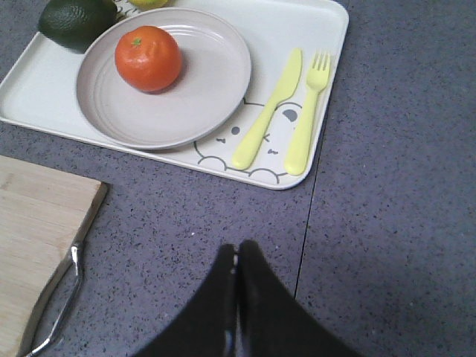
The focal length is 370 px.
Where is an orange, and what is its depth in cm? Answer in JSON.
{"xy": [147, 56], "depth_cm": 38.3}
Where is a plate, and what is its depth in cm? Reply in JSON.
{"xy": [171, 118], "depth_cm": 41.5}
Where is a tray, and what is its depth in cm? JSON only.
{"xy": [39, 102], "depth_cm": 43.9}
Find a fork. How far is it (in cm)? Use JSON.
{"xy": [317, 74], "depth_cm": 42.0}
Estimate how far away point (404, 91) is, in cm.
41.1
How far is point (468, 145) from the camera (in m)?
0.38
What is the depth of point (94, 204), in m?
0.36
